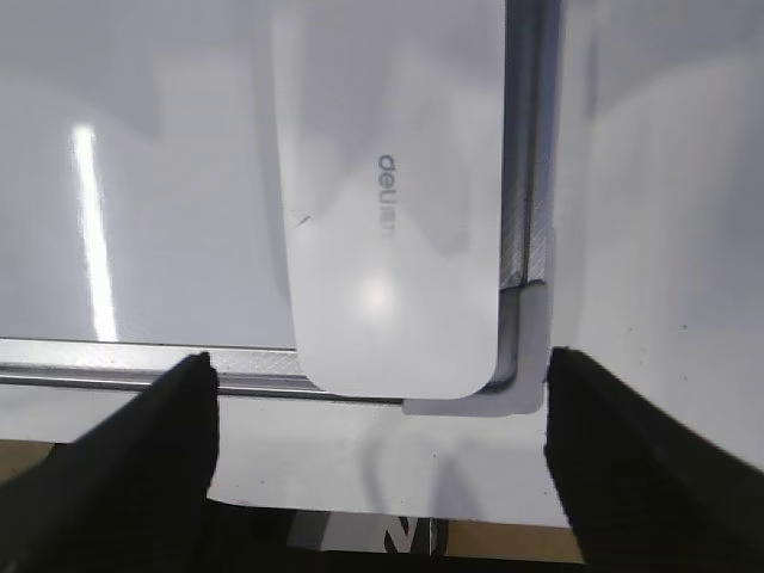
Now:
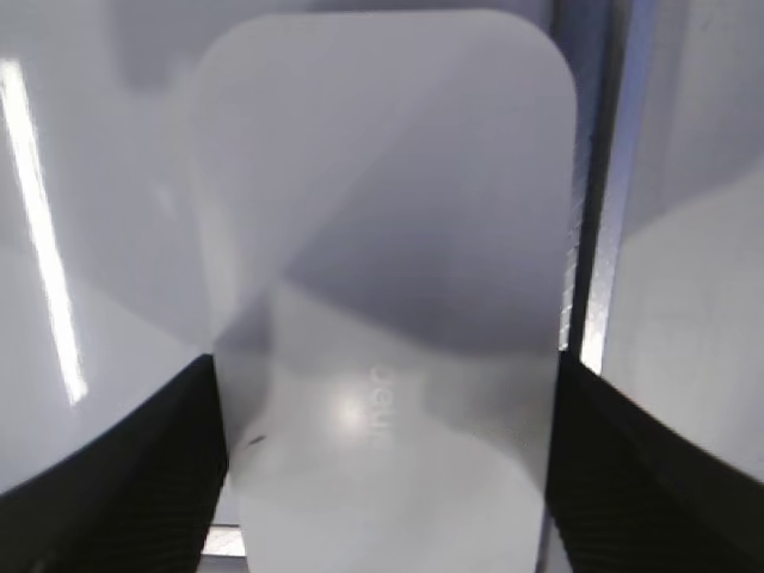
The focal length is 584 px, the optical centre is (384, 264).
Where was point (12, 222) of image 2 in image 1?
[146, 109]
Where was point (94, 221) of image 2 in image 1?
[201, 107]
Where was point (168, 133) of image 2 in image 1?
[254, 42]
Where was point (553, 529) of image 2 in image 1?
[521, 346]
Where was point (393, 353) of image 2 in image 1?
[393, 150]
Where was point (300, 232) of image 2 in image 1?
[336, 67]
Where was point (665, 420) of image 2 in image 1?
[609, 270]
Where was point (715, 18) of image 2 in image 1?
out of view
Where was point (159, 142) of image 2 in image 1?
[247, 49]
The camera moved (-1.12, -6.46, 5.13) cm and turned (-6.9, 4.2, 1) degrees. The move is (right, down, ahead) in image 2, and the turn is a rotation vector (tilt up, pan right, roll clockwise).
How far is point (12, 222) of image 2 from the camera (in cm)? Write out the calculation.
In image 1: (146, 109)
Lens distortion: small
Without the rotation = (146, 109) rotated by (6.9, -4.2, -1) degrees = (80, 29)
Parallax in y = 29 - 222 = -193 px
Pixels from centre = 29 - 264 = -235 px
Depth = (focal length * move down - pixels from centre * move ahead) / parallax = (584 * (-6.46) - (-235) * 5.13) / (-193) = (-3772.64 - (-1205.55)) / (-193) = -2567.09 / (-193) = 13.3 cm
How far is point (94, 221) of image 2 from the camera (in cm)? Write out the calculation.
In image 1: (201, 107)
Lens distortion: small
Without the rotation = (201, 107) rotated by (6.9, -4.2, -1) degrees = (140, 27)
Parallax in y = 27 - 221 = -194 px
Pixels from centre = 27 - 264 = -237 px
Depth = (focal length * move down - pixels from centre * move ahead) / parallax = (584 * (-6.46) - (-237) * 5.13) / (-194) = (-3772.64 - (-1215.81)) / (-194) = -2556.83 / (-194) = 13.2 cm
